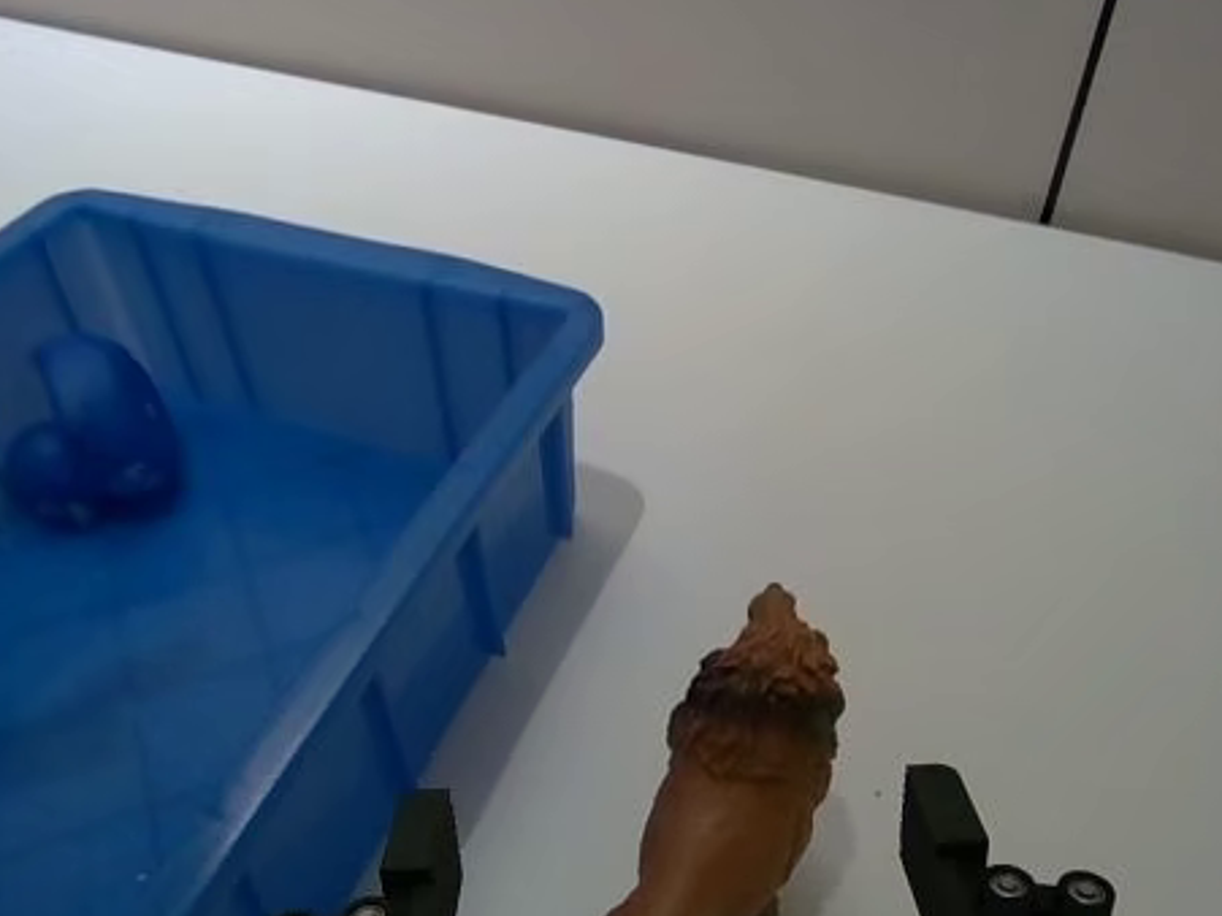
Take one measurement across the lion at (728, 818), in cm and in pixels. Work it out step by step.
True size ~ 3.1 cm
Edge pixels: (658, 795), (806, 845)
Apparent size = sqrt((806 - 658)**2 + (845 - 795)**2) = 156 px
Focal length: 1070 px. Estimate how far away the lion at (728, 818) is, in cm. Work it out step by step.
Depth = focal length * true size / apparent size = 1070 * 3.1 / 156 = 21.3 cm
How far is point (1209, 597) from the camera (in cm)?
30.9
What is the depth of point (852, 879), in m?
0.250
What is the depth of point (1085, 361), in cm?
38.6
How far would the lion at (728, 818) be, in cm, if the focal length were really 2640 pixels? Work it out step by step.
Depth = focal length * true size / apparent size = 2640 * 3.1 / 156 = 52.5 cm
